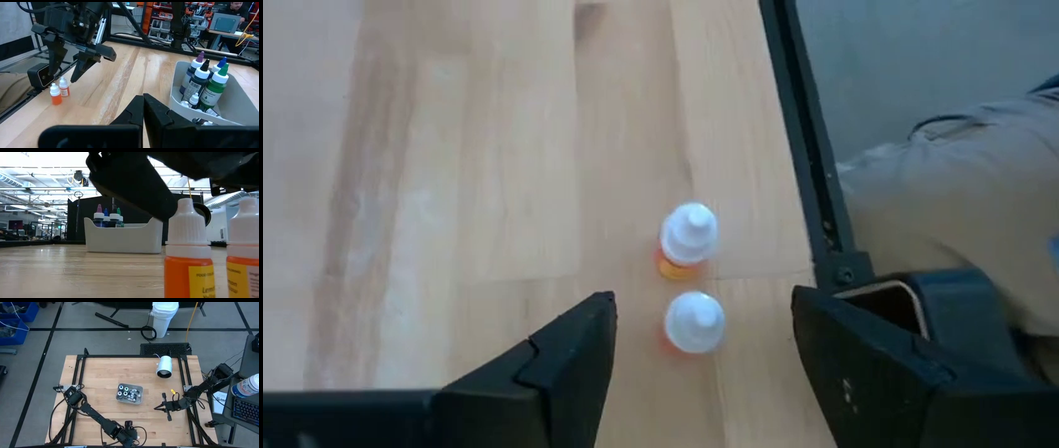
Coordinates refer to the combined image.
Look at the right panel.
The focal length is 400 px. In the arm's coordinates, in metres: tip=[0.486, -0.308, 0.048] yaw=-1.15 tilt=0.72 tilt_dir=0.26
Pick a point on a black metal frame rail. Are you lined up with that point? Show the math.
Black metal frame rail: at (804, 138)
Going straight down, the gripper lands at: (701, 299)
Offset right in the image: about 0.059 m
Offset up in the image: about 0.081 m
Image right, in the arm's axes = (cos(yaw), sin(yaw)) = (cos(-1.15), sin(-1.15)) = (0.408, -0.913)
Image up, in the arm's axes = (-sin(yaw), cos(yaw)) = (0.913, 0.408)
Move = offset right * image right + offset up * image up = 0.059 * (0.408, -0.913) + 0.081 * (0.913, 0.408) = (0.098, -0.021) m
Target = tip + move = (0.486, -0.308) + (0.098, -0.021) = (0.584, -0.329) m
Length of the move = sqrt(0.098^2 + (-0.021)^2) = 0.100 m
Lined up (within 0.02 m)? 0.100 >= 0.02, so no
